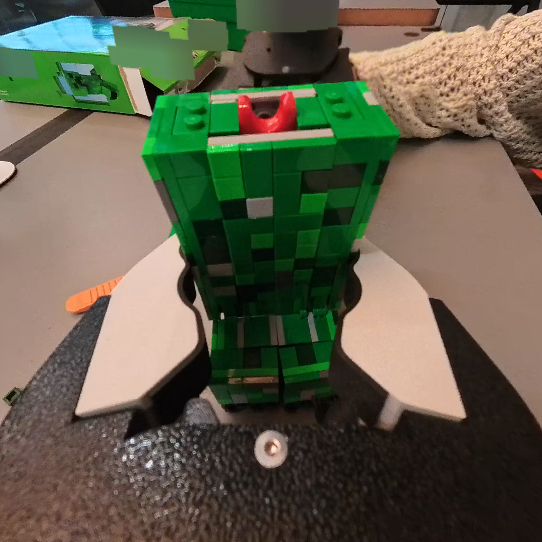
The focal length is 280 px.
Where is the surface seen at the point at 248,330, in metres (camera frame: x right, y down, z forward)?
(-0.011, 0.029, 0.140)

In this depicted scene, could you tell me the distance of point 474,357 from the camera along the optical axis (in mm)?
72

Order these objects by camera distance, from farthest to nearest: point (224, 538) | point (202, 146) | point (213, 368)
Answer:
1. point (213, 368)
2. point (202, 146)
3. point (224, 538)

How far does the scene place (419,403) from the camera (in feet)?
0.206

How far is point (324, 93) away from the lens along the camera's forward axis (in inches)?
3.21

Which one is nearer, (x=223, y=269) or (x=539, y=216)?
(x=223, y=269)

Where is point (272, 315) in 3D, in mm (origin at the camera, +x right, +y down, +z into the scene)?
(1, 22, 144)

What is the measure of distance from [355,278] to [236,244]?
44mm

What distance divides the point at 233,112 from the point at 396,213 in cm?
22.2

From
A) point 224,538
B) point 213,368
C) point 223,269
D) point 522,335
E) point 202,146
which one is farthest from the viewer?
point 522,335

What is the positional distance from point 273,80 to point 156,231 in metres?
0.160

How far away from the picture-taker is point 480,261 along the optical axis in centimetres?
22.4

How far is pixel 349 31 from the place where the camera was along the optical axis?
0.638m

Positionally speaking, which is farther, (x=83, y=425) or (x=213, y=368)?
(x=213, y=368)

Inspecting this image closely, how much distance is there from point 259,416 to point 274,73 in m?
0.230

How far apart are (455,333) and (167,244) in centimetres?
10.3

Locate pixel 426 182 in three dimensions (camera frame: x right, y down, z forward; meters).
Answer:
(0.162, -0.093, 0.287)

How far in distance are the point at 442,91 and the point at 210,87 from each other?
35.5 centimetres

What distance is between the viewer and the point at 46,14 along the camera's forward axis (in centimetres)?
239.5

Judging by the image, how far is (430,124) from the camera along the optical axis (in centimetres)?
31.8

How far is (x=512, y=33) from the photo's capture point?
271 mm

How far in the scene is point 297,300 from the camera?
133 mm
